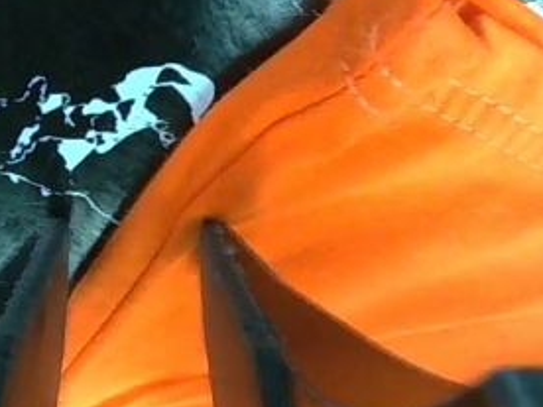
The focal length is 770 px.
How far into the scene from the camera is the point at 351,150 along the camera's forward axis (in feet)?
0.466

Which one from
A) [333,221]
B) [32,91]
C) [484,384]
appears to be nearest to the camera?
[484,384]

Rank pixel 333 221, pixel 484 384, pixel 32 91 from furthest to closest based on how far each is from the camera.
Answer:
pixel 333 221, pixel 32 91, pixel 484 384

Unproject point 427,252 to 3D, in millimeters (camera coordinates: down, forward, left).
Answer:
(9, 158, -30)

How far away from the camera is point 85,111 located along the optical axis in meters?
0.135

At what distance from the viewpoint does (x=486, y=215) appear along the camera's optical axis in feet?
0.508

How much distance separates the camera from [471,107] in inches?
5.52

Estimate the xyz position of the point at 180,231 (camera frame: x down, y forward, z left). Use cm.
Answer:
(0.5, 14.8, 1.8)

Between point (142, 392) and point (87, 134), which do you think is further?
point (142, 392)

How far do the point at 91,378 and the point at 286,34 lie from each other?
0.084 metres

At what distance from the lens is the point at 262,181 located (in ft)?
0.471

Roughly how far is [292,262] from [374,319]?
22mm

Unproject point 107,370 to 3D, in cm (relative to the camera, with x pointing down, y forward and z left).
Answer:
(3.6, 16.4, 3.5)

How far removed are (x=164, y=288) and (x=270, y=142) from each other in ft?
0.125

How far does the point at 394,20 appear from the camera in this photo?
129mm

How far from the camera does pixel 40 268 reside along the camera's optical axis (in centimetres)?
11.5

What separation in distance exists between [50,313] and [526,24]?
0.092m

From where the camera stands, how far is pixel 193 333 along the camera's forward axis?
0.535 feet

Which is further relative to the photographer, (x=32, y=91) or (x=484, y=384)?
(x=32, y=91)

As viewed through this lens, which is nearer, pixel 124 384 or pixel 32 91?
pixel 32 91

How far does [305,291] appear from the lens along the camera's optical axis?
0.159 meters

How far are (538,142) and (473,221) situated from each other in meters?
0.019

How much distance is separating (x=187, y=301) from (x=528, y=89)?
0.075 m
